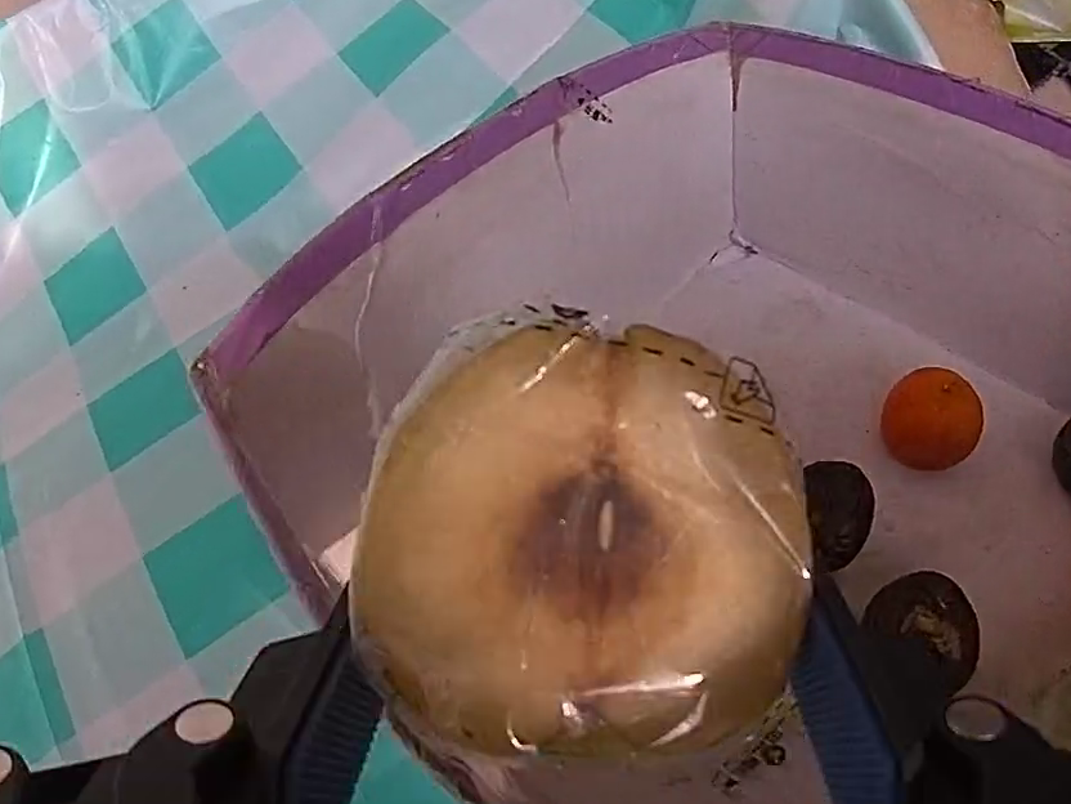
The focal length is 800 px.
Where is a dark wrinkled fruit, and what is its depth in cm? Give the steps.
Pixel: (837, 491)
Edge pixels: (835, 460), (848, 563)
Size in pixels = √((848 - 835)² + (563 - 460)²) = 104 px
Physical size ≈ 3.3 cm
Distance from the camera = focal length · physical size / size in pixels = 800 · 3.3 / 104 = 25.4 cm
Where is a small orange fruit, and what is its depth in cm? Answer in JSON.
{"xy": [930, 427], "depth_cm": 25.6}
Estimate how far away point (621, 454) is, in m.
0.101
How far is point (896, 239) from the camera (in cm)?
30.1
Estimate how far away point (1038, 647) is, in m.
0.220
